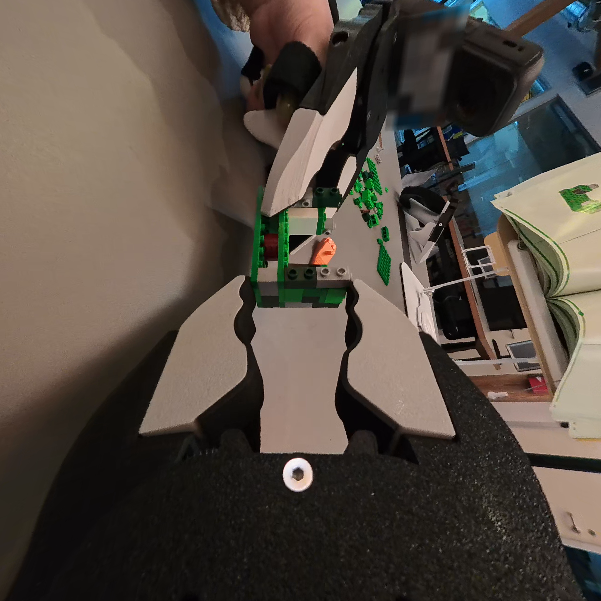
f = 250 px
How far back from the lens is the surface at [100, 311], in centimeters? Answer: 9.8 cm
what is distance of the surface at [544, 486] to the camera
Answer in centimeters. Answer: 250.8 cm
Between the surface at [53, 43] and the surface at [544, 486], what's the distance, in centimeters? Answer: 400.4 cm
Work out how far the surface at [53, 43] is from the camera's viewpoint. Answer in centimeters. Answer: 10.8 cm
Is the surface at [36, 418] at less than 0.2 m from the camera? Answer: yes
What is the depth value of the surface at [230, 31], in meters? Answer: 0.219 m
